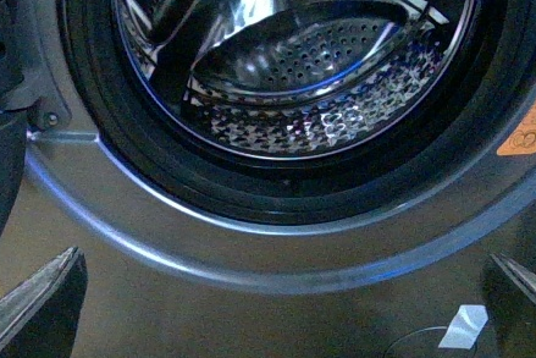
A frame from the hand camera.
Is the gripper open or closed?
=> Open.
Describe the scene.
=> A front-loading washing machine fills most of the view, with its round door opening and shiny perforated metal drum at the top. Dark gripper fingers show at the lower left and right edges. There is a small orange patch at the right edge and a small pale patch near the bottom right.
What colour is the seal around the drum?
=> Black.
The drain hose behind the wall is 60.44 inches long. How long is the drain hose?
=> The drain hose is 60.44 inches long.
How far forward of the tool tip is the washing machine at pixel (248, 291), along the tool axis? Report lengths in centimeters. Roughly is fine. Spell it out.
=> Thirty centimetres
